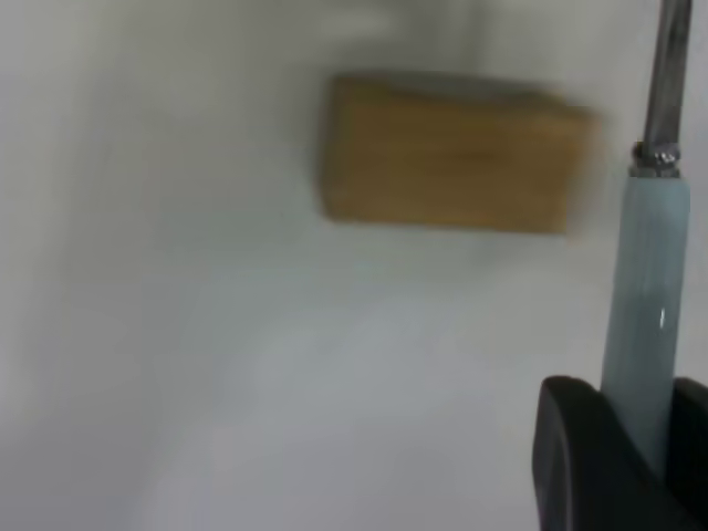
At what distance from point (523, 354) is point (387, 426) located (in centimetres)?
5.0

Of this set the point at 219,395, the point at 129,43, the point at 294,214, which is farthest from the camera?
the point at 219,395

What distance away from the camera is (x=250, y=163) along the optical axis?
7.06 inches

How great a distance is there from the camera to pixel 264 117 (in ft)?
0.572

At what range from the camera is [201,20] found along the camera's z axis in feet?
0.534

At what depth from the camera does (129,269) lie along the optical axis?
0.188 m

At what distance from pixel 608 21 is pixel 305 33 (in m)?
0.078

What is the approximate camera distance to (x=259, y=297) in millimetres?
197

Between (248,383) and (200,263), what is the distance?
4.3 centimetres

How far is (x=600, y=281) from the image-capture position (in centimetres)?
21.0

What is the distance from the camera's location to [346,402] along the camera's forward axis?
0.217 meters

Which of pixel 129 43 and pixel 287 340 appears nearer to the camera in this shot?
pixel 129 43

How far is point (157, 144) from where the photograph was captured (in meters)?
0.174

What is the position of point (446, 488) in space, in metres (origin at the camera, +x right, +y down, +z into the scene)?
(0.030, 0.075, 0.239)

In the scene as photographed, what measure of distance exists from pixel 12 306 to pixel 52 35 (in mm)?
74

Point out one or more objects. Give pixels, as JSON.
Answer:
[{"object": "blue spoon", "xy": [646, 299]}]

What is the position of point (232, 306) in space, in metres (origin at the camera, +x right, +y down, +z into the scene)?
(-0.037, 0.010, 0.197)

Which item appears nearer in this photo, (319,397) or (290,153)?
(290,153)
